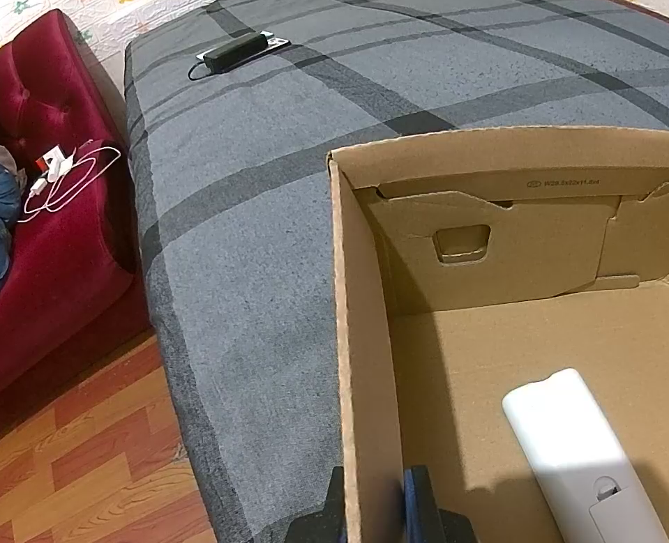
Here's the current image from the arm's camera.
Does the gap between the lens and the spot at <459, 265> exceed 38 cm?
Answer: nope
